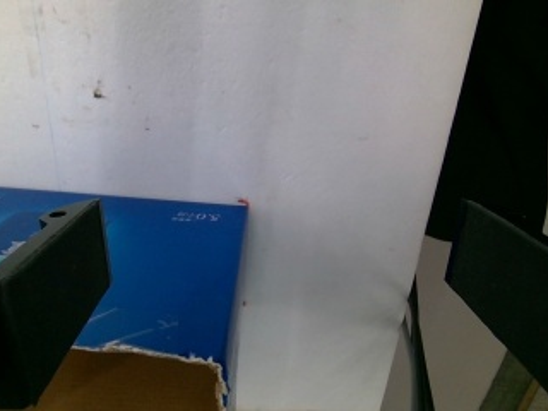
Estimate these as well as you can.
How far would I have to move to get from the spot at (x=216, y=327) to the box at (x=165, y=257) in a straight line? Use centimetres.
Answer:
Approximately 6.7 centimetres
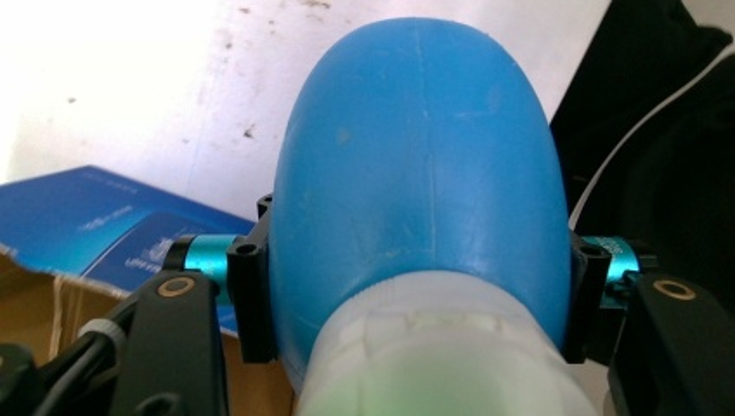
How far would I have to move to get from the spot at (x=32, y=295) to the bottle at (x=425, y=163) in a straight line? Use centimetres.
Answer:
Approximately 38.7 centimetres
